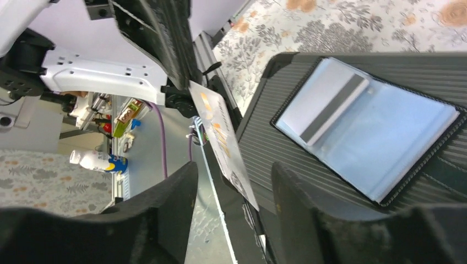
Input: Determine the left-right offset of the card holder at x=432, y=153 from the fingertips. Report lengths in meters. Digits only. Count right as positive.
Output: +0.155
